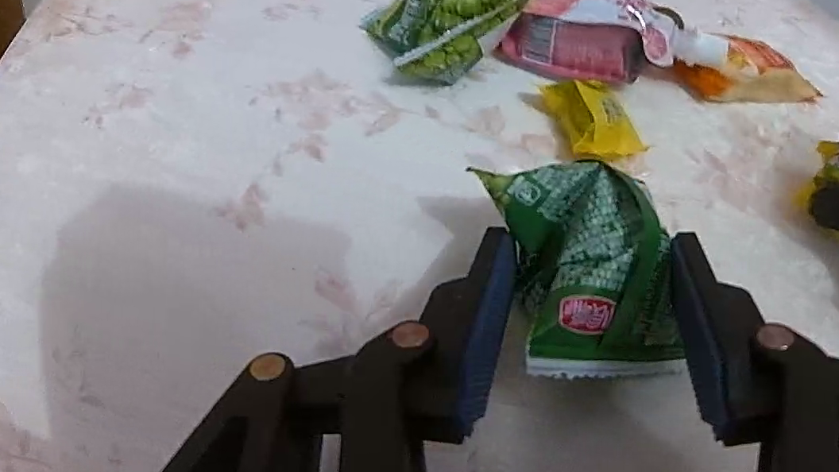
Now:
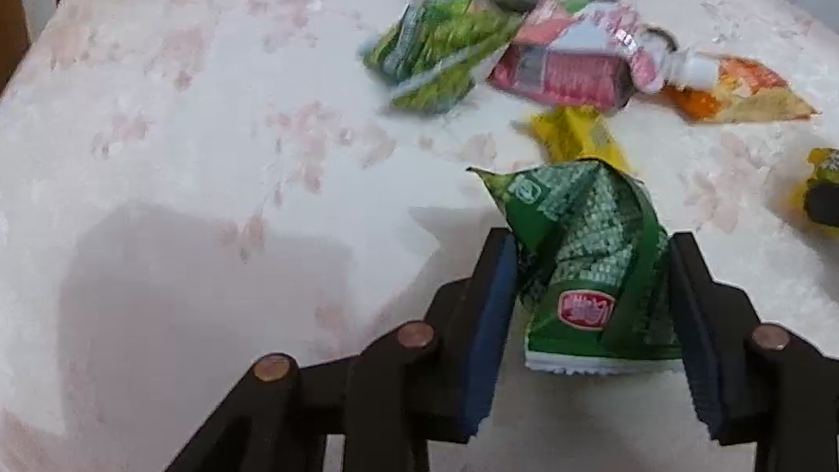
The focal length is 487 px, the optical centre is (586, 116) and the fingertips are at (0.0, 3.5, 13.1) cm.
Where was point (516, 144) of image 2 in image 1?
[524, 116]
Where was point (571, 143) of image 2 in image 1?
[582, 114]
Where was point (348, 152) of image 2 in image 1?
[351, 121]
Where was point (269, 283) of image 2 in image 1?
[268, 256]
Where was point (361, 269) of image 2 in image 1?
[363, 242]
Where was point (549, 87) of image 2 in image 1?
[557, 61]
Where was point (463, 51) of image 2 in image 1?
[471, 20]
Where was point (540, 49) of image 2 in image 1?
[549, 21]
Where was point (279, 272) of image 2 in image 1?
[278, 245]
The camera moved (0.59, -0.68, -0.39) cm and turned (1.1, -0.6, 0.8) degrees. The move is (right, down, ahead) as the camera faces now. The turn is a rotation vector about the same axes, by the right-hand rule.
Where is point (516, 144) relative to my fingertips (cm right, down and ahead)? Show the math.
Same point in image 1: (524, 116)
Lens distortion: small
Corrected for the turn = (524, 116) rotated by (-1.1, 0.6, -0.8) degrees = (529, 126)
Disparity in y = 126 - 144 = -18 px
Pixels from centre = 126 - 116 = 10 px
Depth = (focal length × move down - pixels from centre × move ahead) / disparity = (487 × (-0.68) - 10 × (-0.39)) / (-18) = (-331.16 - (-3.9)) / (-18) = -327.26 / (-18) = 18.2 cm
Right of the camera = (x - centre x) × depth / focal length = (516 - 586) × 18.2 / 487 = -2.6 cm
Down from the camera = (y - centre y) × depth / focal length = (144 - 116) × 18.2 / 487 = 1.0 cm
Offset = (right, down, depth) - fingertips = (-2.6, 1.0, 18.2) - (0.0, 3.5, 13.1) = (-2.6, -2.5, 5.1) cm
If I closed now, would that point be between the fingertips? no
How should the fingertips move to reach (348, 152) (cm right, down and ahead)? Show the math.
Same point in image 1: (351, 121)
Lens distortion: too large to triangulate
Depth ≈ 16.0 cm
Right of the camera ≈ -8.6 cm
Down from the camera ≈ 1.3 cm
Offset = (right, down, depth) - fingertips = (-8.6, 1.3, 16.0) - (0.0, 3.5, 13.1) = (-8.6, -2.2, 2.9) cm
If I closed now, would that point be between the fingertips? no
